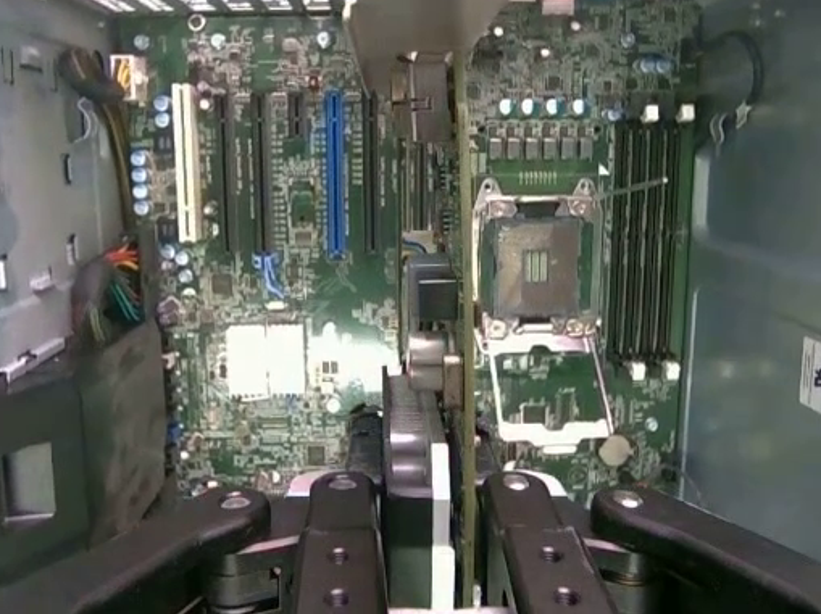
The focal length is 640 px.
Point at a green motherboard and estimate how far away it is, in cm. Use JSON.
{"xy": [313, 205], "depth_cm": 36.2}
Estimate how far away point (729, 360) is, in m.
0.333
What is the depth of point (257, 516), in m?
0.095
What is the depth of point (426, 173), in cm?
35.9
